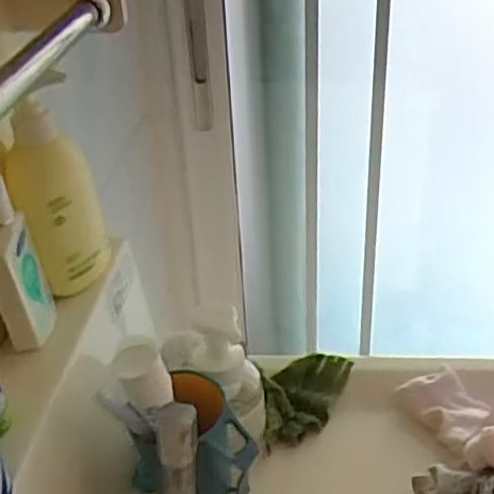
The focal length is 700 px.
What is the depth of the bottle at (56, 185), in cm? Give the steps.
Opposite edges: (15, 105), (94, 282)
Actual size ≈ 14.7 cm
Apparent size = √((94 - 15)² + (282 - 105)²) = 194 px
Depth = focal length · actual size / apparent size = 700 · 14.7 / 194 = 53.0 cm
